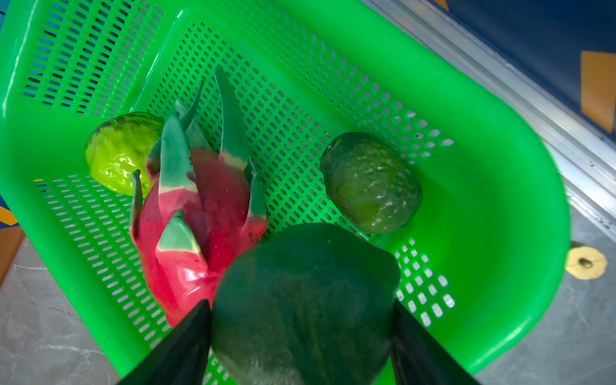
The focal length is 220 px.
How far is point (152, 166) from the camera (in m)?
0.167
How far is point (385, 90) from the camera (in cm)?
10.8
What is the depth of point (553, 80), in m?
0.179
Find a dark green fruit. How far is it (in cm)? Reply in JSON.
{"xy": [373, 189], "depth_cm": 13.5}
